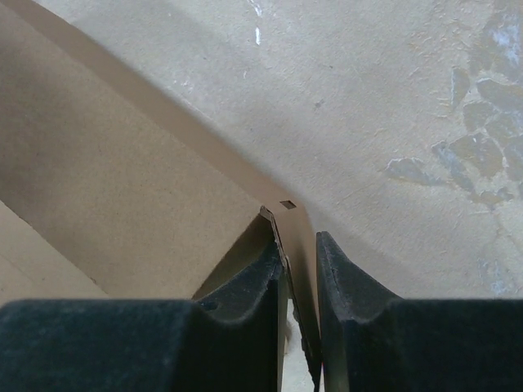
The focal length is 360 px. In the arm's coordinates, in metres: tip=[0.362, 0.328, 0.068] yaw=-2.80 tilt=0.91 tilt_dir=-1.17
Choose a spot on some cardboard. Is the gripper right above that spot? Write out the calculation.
Cardboard: at (73, 130)
Spot straight below the gripper: (310, 229)
Offset right in the image ≈ -0.129 m
Offset up in the image ≈ 0.054 m
Image right, in the arm's axes = (cos(yaw), sin(yaw)) = (cos(-2.80), sin(-2.80)) = (-0.942, -0.335)
Image up, in the arm's axes = (-sin(yaw), cos(yaw)) = (0.335, -0.942)
Move = offset right × image right + offset up × image up = -0.129 × (-0.942, -0.335) + 0.054 × (0.335, -0.942) = (0.140, -0.008) m
Goal = tip + move = (0.362, 0.328) + (0.140, -0.008) = (0.502, 0.320) m
Length of the move = √(0.140² + (-0.008)²) = 0.140 m
Lined up (within 0.02 m)? 0.140 ≥ 0.02, so no
